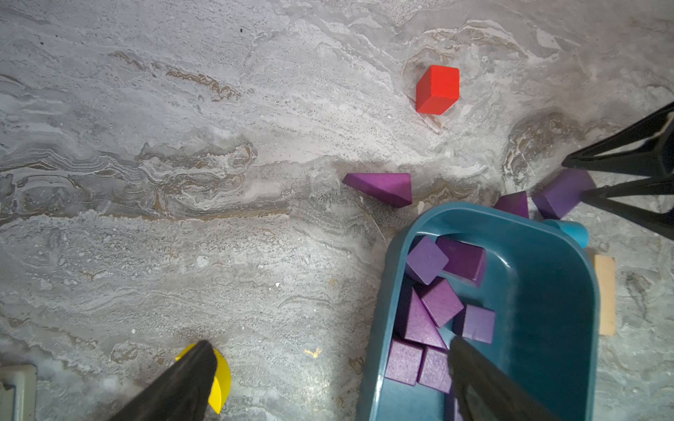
Which way, left or right, is the wrong direction to pan the camera to centre the small purple brick at pixel (558, 198)?
Answer:
left
Should someone behind the camera, looking the same way, grab the teal storage bin at pixel (539, 288) with their right or left hand to avoid reaching across their body?
Answer:
right
